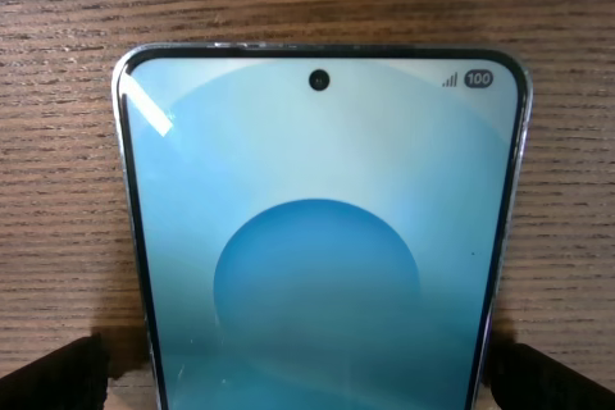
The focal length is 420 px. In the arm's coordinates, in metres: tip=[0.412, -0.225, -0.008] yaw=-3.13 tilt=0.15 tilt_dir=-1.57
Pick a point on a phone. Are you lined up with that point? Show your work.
Phone: at (323, 156)
Where the gripper would land: (304, 363)
Offset right in the picture ≈ 0.004 m
Offset up in the picture ≈ 0.048 m
Picture right, in the arm's axes = (cos(yaw), sin(yaw)) = (cos(-3.13), sin(-3.13)) = (-1.000, -0.012)
Picture up, in the arm's axes = (-sin(yaw), cos(yaw)) = (0.012, -1.000)
Move = offset right × picture right + offset up × picture up = 0.004 × (-1.000, -0.012) + 0.048 × (0.012, -1.000) = (-0.003, -0.048) m
Goal = tip + move = (0.412, -0.225) + (-0.003, -0.048) = (0.409, -0.273) m
Distance to move = √((-0.003)² + (-0.048)²) = 0.048 m
Lined up (within 0.02 m)? 0.048 ≥ 0.02, so no
